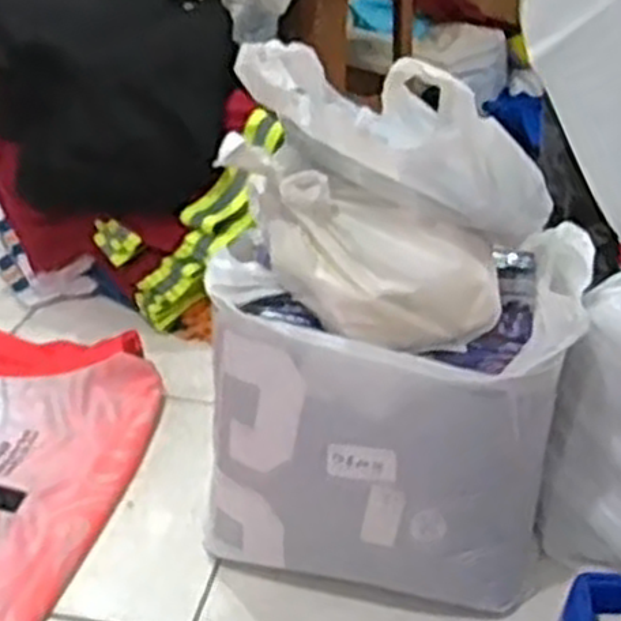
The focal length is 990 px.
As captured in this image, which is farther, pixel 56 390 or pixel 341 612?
pixel 56 390

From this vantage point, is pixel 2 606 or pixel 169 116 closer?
pixel 2 606

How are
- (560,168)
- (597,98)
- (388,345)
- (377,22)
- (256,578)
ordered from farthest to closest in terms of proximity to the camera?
(377,22) > (560,168) > (597,98) > (256,578) > (388,345)

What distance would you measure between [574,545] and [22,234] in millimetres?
891

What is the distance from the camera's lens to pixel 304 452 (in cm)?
88.7

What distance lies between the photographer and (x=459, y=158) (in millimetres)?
802

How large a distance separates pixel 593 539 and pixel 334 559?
0.275 m

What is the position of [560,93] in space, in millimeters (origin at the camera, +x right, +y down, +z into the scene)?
(297, -256, 1178)

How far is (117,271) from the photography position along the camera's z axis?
140.0 cm

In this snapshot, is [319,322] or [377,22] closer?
[319,322]

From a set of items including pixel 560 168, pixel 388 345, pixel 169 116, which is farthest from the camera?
pixel 560 168

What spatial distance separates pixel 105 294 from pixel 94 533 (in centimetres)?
48.1

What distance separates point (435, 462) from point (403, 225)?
8.25 inches

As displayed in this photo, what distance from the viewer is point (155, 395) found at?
1.242 m

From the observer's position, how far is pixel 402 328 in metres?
0.875

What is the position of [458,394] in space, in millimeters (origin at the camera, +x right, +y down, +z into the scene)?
(126, 71, 830)

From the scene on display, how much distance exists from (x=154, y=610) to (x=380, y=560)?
22.6 centimetres

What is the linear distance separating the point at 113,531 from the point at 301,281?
365 mm

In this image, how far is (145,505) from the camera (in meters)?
1.089

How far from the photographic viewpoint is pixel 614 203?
120.7cm

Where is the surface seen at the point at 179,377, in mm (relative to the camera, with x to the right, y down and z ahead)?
(-167, 88, 1283)

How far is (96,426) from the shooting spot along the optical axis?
118.6 cm

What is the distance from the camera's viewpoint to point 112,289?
1.418 meters
